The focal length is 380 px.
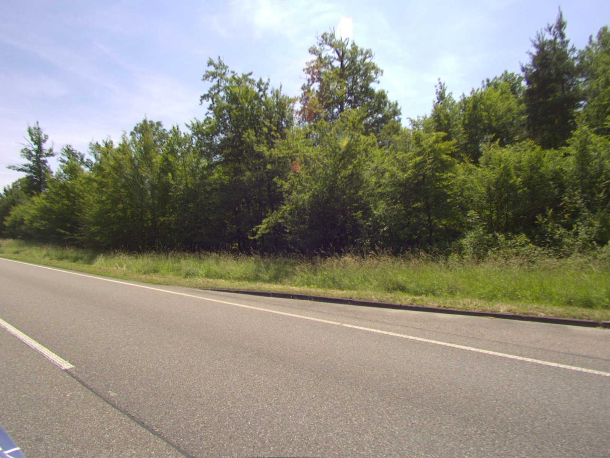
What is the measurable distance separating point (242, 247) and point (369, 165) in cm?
1216

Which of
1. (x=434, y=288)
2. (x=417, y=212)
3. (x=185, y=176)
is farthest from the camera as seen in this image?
(x=185, y=176)

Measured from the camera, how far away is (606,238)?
1244cm

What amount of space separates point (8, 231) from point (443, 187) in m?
69.6

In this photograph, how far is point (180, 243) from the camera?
2637 cm

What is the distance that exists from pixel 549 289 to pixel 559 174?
7.50 m

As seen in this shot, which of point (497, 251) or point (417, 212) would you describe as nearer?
point (497, 251)

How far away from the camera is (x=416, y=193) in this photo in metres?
16.2

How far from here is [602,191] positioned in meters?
13.8

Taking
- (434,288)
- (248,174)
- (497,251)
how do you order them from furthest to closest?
(248,174), (497,251), (434,288)

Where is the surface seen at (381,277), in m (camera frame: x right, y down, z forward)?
(2.28, 1.43, 11.62)

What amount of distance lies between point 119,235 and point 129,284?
15.9 m

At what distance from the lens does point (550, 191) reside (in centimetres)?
1434

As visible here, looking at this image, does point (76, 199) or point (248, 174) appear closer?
point (248, 174)

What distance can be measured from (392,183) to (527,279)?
733 centimetres

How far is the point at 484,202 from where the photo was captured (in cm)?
1534

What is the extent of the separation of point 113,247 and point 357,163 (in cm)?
2360

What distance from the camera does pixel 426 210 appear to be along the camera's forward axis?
15.8m

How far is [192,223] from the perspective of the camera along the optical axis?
24.4 meters

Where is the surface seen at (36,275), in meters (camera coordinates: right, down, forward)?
(-10.39, 1.76, 14.13)

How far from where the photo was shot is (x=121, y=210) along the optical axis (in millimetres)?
26902

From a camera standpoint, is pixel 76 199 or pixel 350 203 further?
pixel 76 199

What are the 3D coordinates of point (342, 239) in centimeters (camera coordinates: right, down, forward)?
(174, 49, 1804)
